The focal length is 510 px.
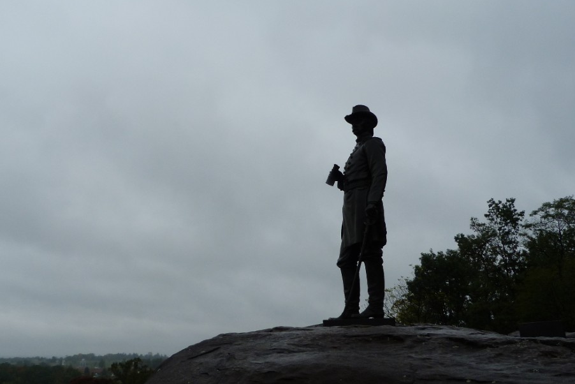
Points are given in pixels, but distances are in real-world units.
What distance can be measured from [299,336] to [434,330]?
1.66m

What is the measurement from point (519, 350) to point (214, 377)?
3166 mm

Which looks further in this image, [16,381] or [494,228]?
[16,381]

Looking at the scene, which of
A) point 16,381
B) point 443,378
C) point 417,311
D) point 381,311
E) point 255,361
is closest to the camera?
point 443,378

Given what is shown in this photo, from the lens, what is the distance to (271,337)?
640 centimetres

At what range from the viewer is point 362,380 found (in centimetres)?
475

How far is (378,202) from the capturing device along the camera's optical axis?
733 centimetres

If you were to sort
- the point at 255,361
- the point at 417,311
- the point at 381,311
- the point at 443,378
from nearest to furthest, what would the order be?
the point at 443,378 → the point at 255,361 → the point at 381,311 → the point at 417,311

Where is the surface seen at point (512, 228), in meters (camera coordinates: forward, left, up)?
(39.02, -17.16, -2.80)

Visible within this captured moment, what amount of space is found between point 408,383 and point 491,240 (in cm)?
3735

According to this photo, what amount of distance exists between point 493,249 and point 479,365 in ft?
120

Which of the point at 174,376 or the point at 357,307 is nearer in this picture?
the point at 174,376

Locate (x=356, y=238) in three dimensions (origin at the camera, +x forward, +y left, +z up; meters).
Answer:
(7.32, -0.99, -0.67)

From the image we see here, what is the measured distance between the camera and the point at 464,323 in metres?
35.6

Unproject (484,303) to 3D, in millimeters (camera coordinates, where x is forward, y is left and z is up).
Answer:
(33854, -13032, -7379)

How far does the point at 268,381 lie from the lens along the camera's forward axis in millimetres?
5088

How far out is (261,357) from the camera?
5638 mm

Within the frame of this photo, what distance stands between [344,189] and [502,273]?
33.7 meters

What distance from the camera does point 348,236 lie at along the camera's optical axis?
7.53 m

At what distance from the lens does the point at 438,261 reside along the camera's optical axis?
34.2 m

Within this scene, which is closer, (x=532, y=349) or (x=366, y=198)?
(x=532, y=349)

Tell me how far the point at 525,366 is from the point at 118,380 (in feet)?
136

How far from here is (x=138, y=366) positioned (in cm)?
3965
